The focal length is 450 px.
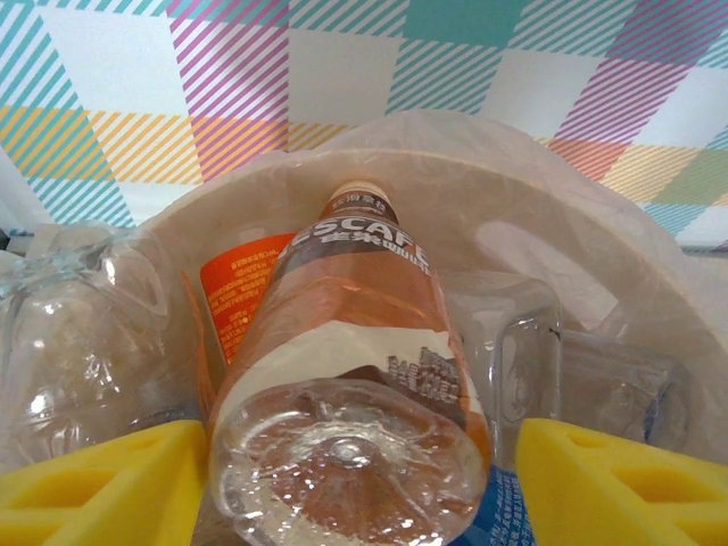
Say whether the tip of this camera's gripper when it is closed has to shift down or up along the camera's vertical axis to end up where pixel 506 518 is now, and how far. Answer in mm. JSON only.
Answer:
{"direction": "down", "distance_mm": 31}

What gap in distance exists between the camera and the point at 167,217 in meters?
0.178

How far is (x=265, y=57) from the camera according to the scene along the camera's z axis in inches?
13.96

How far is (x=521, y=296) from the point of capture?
16.7cm

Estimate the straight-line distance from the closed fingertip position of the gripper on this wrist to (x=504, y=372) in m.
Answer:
0.086

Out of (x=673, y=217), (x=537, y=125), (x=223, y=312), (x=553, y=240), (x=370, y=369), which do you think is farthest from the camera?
(x=673, y=217)

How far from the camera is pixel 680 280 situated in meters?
0.193

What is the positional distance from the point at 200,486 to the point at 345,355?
41 millimetres

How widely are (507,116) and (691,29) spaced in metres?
0.150

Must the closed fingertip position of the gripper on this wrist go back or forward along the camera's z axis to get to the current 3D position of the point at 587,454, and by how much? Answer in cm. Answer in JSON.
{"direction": "back", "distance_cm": 2.0}

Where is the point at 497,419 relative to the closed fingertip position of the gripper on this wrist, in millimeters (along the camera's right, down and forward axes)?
(49, 16, 65)

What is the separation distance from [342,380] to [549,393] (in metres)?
0.114

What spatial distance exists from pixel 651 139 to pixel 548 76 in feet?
0.514

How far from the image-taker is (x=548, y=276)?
22.9 centimetres

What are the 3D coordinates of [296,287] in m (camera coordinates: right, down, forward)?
(-0.015, 0.003, 0.109)

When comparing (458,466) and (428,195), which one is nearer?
(458,466)

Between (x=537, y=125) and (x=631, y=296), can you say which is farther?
(x=537, y=125)

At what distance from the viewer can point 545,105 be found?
0.412 metres

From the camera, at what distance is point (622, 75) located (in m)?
0.390

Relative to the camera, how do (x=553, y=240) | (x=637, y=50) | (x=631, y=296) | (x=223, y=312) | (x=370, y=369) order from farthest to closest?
(x=637, y=50), (x=553, y=240), (x=631, y=296), (x=223, y=312), (x=370, y=369)

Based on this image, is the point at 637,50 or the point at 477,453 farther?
the point at 637,50

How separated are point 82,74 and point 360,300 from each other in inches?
14.90

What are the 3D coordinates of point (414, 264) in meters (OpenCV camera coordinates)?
(0.016, -0.003, 0.123)

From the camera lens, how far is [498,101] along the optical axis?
0.406 meters

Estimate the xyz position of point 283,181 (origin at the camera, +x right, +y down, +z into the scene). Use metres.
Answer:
(-0.033, -0.042, 0.202)

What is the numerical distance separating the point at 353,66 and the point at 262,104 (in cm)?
8.7

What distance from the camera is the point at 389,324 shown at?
94 millimetres
